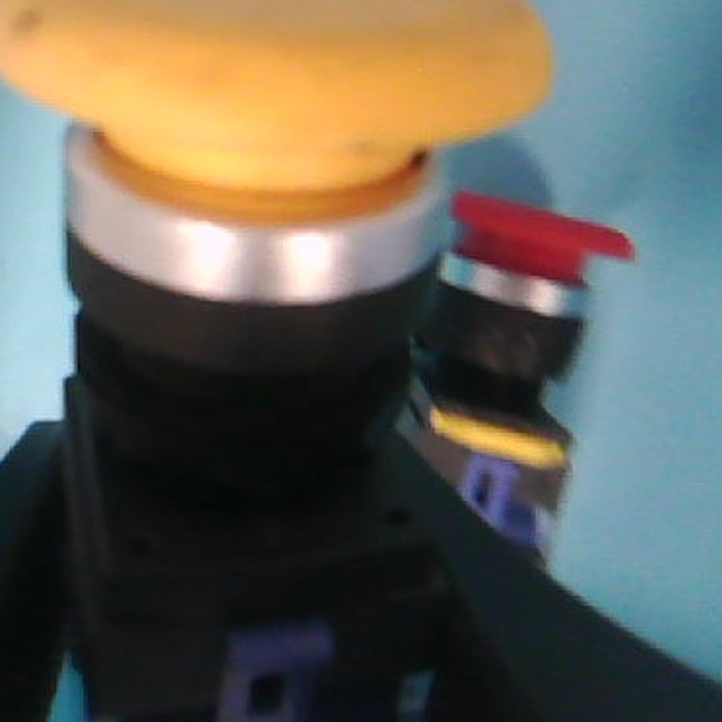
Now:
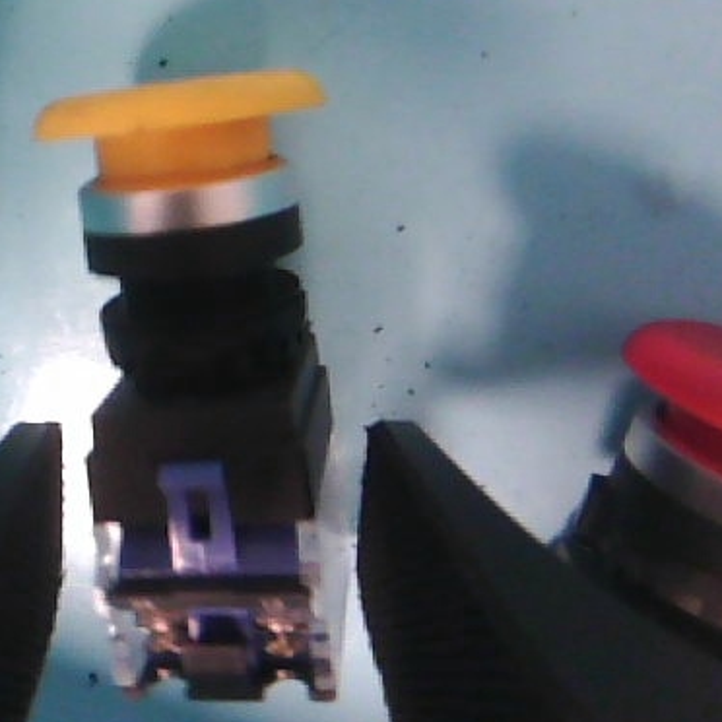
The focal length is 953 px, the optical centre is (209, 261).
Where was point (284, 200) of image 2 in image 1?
moved
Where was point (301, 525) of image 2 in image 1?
moved
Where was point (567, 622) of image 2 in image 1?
on the gripper
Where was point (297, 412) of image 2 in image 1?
moved
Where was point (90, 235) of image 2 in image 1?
moved
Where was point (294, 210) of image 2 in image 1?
moved
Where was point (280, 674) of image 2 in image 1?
moved
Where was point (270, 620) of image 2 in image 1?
moved
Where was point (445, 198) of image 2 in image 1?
hidden
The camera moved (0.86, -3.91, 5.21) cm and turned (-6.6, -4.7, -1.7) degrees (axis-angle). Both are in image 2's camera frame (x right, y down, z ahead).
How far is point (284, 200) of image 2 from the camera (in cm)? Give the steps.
In image 1: it moved, so can't triangulate
Depth by eye ≈ 12.5 cm
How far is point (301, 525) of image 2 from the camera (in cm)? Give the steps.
In image 1: it moved, so can't triangulate
Depth by eye ≈ 11.9 cm
